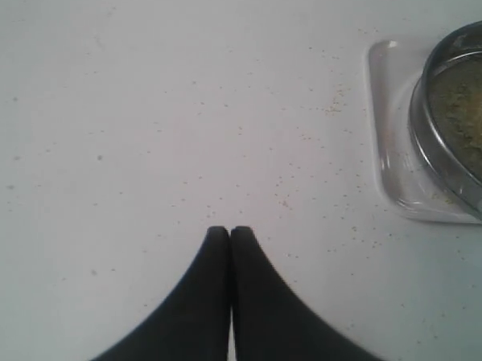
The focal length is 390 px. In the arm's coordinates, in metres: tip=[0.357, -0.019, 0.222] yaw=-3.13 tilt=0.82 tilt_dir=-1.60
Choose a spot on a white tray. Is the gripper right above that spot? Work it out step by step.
White tray: at (395, 63)
Spot straight below the gripper: (213, 311)
Error right in the picture ≈ 0.187 m
Error up in the picture ≈ 0.240 m
Picture right, in the arm's axes = (cos(yaw), sin(yaw)) = (cos(-3.13), sin(-3.13)) = (-1.000, -0.012)
Picture up, in the arm's axes = (-sin(yaw), cos(yaw)) = (0.012, -1.000)
Move = error right × picture right + error up × picture up = 0.187 × (-1.000, -0.012) + 0.240 × (0.012, -1.000) = (-0.184, -0.242) m
Goal = tip + move = (0.357, -0.019) + (-0.184, -0.242) = (0.173, -0.261) m
Length of the move = √((-0.184)² + (-0.242)²) = 0.304 m
Lined up (within 0.02 m)? 0.304 ≥ 0.02, so no
